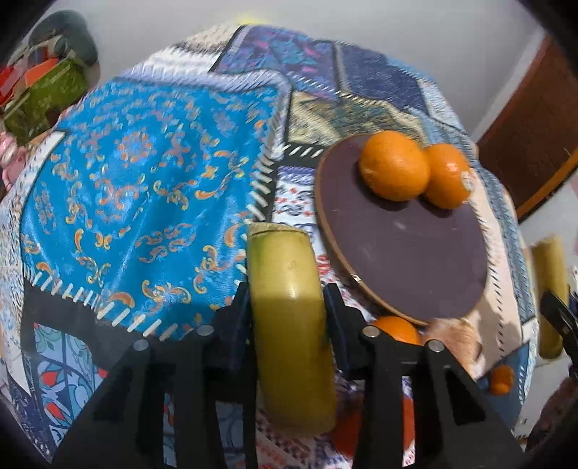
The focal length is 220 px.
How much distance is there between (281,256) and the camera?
10.3cm

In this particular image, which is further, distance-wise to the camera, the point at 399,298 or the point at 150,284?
the point at 399,298

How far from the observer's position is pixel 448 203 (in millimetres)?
169

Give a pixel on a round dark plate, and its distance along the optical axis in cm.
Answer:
(404, 252), 15.9 cm

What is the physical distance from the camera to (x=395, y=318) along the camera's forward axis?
11.2cm

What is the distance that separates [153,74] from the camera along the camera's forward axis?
0.192m

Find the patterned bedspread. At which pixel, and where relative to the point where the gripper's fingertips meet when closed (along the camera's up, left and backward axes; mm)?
(144, 188), offset (65, 100, 3)

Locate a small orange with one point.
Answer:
(395, 330)

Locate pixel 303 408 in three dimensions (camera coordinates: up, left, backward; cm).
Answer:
(-7.8, -0.6, -7.5)

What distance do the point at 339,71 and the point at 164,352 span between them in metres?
0.456

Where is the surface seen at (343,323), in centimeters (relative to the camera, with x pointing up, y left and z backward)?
(-3.7, -2.2, -8.3)

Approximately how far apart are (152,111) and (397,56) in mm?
1330

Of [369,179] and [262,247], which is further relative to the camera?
[369,179]

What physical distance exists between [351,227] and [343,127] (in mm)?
151

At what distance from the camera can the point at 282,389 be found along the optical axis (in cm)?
8.1

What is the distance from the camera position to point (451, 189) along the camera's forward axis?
0.158 meters

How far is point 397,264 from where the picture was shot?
15.1cm

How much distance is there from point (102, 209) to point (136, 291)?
0.067 m

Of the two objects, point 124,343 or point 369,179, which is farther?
point 369,179

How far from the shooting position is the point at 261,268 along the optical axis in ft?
0.339
